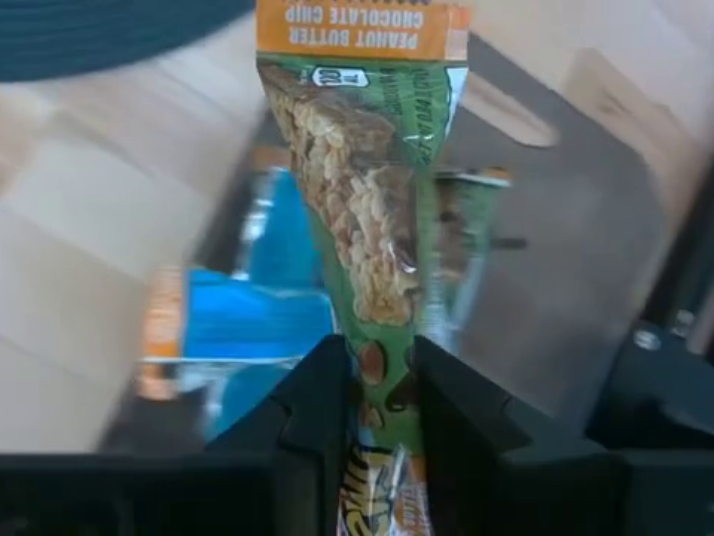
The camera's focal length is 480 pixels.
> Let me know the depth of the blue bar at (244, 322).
About 15.1 centimetres
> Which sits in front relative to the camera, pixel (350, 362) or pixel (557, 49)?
Pixel (350, 362)
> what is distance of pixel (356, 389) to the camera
About 9.0 centimetres
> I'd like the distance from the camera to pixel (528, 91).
About 25.4 centimetres
